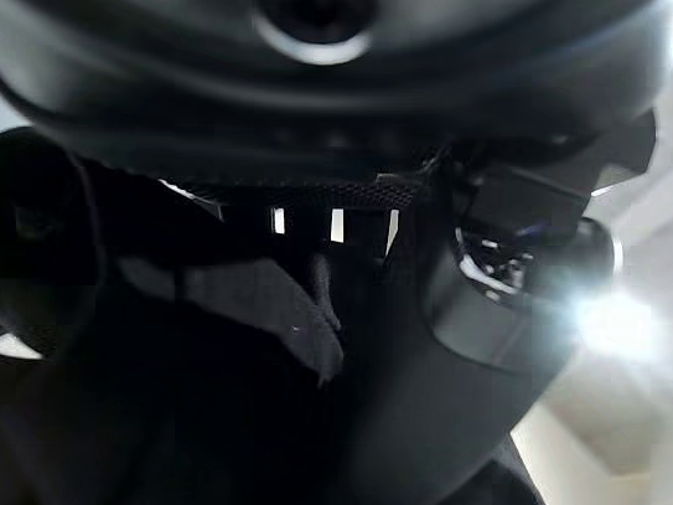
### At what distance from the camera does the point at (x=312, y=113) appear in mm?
59

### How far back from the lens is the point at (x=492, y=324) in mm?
65

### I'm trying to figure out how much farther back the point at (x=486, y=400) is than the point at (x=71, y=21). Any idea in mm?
29

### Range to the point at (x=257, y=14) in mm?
51

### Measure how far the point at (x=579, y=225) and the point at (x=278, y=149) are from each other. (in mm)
56

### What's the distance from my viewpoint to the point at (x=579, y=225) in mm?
68

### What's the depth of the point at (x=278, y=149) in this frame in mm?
65

